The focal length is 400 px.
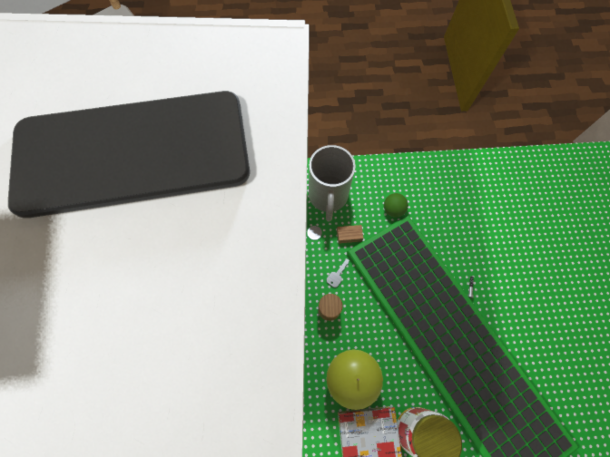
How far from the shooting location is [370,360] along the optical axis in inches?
23.02

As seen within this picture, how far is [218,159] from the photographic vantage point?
0.27 metres

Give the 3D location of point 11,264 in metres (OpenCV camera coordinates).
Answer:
(-0.182, 0.022, 0.255)

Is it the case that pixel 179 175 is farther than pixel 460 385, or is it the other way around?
pixel 460 385

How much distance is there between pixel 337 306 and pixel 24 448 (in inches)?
18.07

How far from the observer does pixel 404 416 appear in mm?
588

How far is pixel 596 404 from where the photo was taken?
2.039 ft

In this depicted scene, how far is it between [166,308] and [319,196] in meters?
0.46

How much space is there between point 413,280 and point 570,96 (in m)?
1.79

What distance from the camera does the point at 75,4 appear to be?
6.812 ft

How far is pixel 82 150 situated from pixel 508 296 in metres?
0.66

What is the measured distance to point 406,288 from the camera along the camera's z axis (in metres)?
0.67

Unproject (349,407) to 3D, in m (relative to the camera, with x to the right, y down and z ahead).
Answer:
(0.064, 0.255, 0.572)

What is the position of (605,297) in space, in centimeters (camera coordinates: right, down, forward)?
(51.4, 11.8, 67.8)

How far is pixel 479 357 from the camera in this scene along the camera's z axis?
2.073 ft

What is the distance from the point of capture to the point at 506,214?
0.73 m

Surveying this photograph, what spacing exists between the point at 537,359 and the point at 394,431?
0.27 metres

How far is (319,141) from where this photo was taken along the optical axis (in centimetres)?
181.0

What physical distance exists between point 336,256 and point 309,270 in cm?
5.3
